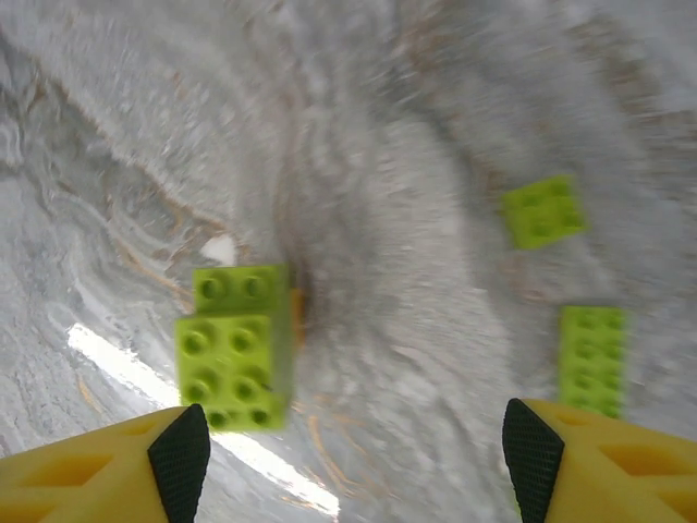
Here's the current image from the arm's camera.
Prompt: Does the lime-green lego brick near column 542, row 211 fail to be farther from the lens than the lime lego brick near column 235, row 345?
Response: no

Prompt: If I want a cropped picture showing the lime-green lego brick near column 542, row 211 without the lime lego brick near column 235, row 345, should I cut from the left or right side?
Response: left

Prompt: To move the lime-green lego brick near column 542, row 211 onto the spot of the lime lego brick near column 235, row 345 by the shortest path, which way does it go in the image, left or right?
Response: left

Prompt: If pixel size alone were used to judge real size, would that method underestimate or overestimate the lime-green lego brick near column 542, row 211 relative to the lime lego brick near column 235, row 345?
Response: underestimate

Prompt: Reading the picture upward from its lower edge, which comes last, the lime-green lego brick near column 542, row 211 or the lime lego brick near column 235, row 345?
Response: the lime-green lego brick

